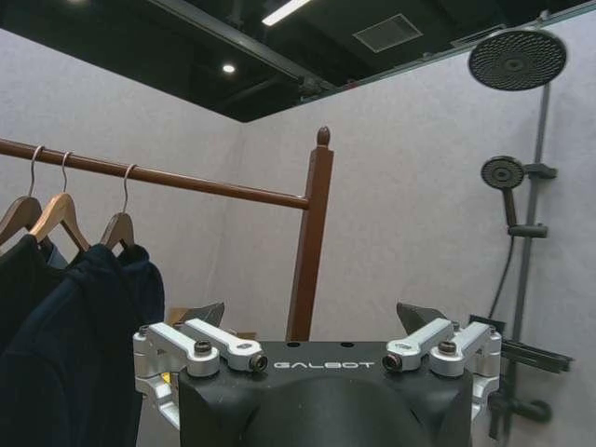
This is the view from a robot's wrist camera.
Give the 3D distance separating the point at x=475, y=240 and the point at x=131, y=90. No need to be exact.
My estimate is 2.11 m.
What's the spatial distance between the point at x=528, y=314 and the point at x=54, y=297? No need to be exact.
I'd say 1.24 m.
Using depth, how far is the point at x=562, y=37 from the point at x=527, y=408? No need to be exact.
Roughly 1.15 m in a straight line.
